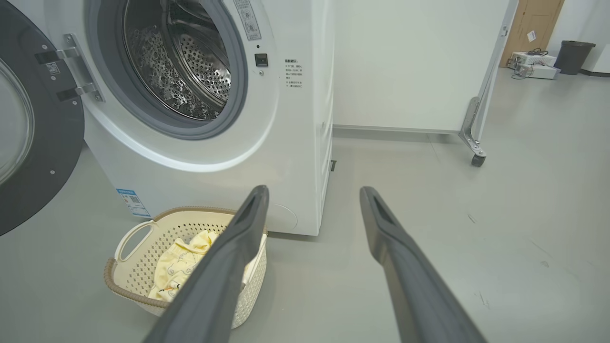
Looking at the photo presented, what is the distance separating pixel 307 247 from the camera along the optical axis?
618mm

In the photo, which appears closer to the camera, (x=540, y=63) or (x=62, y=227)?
(x=62, y=227)

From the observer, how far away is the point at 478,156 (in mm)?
885

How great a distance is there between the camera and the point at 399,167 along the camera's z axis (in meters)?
0.92

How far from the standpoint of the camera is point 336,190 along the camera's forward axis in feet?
2.66

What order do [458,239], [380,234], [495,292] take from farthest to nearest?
1. [458,239]
2. [495,292]
3. [380,234]

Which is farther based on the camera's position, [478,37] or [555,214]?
[478,37]

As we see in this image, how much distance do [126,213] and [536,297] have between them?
1117mm

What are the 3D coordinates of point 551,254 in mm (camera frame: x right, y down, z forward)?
(633, 220, 569)

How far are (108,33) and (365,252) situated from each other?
723mm

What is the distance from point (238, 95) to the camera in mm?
432

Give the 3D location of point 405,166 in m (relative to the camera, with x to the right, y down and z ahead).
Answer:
(0.399, -0.011, 0.921)

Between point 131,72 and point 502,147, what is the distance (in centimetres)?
136.3

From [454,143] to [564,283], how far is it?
677mm

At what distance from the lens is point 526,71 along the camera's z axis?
2.11 meters

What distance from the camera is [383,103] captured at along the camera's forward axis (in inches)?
39.27

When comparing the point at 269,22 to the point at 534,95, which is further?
the point at 534,95

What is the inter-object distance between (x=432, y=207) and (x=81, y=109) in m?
0.93

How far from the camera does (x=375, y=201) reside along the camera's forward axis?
0.313ft

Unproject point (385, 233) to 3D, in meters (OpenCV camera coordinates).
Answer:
(0.028, 0.022, 0.082)

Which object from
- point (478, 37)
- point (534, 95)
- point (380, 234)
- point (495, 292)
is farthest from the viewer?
point (534, 95)

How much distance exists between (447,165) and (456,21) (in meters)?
0.51

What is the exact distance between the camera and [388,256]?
76mm
